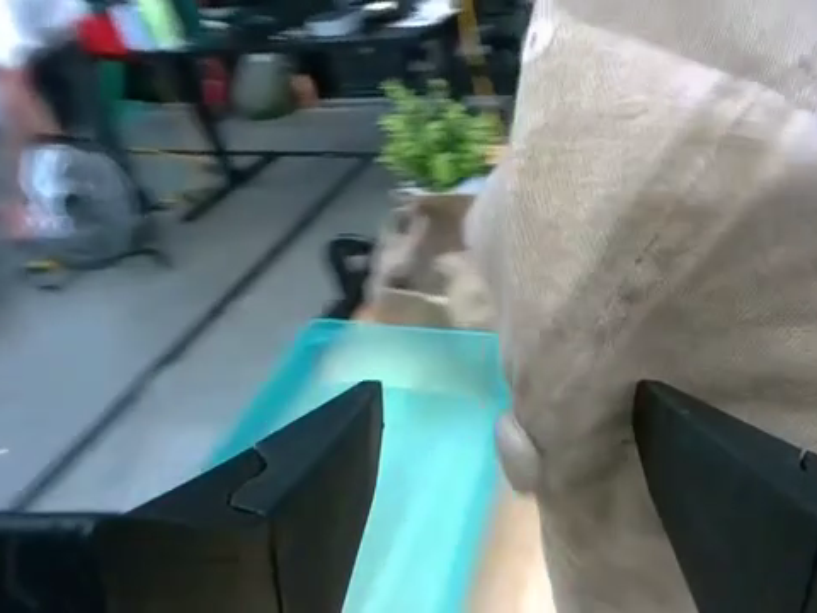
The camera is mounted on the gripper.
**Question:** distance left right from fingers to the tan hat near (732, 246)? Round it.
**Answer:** right by 3 centimetres

